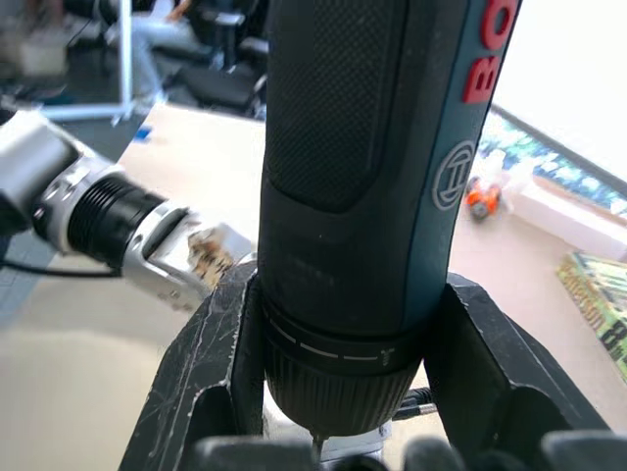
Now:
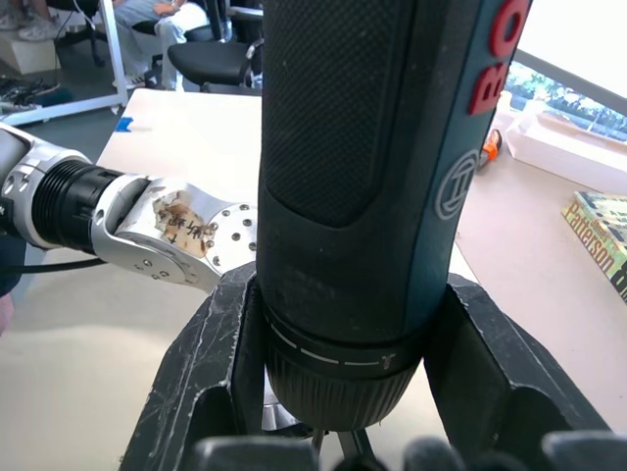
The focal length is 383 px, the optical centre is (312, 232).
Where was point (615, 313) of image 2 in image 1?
[606, 372]
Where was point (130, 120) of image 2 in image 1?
[149, 131]
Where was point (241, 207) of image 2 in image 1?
hidden
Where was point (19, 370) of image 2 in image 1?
[22, 370]
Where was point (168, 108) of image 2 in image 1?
[186, 126]
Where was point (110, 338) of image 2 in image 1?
[118, 346]
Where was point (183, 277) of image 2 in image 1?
hidden
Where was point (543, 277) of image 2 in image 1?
[538, 329]
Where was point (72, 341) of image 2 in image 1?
[79, 346]
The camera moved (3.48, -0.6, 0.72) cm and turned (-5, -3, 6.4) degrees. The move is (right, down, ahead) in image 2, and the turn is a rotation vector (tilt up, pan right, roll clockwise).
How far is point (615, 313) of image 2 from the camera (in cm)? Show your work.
Same point in image 1: (606, 372)
Lens distortion: too large to triangulate
Depth by eye: about 38.7 cm
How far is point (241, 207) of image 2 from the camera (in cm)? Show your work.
Same point in image 1: hidden, so can't triangulate
Depth by eye: about 22.9 cm
